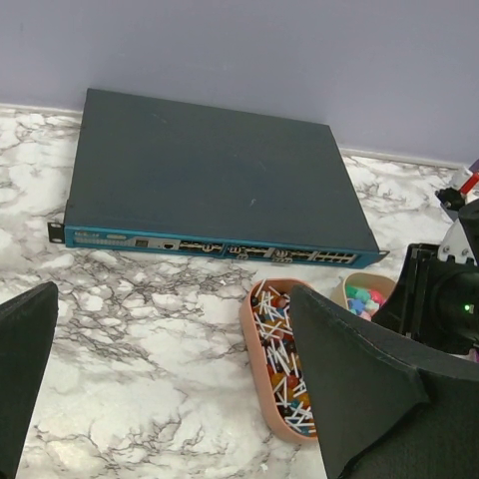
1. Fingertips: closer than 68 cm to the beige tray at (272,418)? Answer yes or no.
yes
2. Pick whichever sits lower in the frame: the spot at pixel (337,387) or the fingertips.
the spot at pixel (337,387)
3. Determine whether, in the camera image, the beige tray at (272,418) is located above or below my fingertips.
below
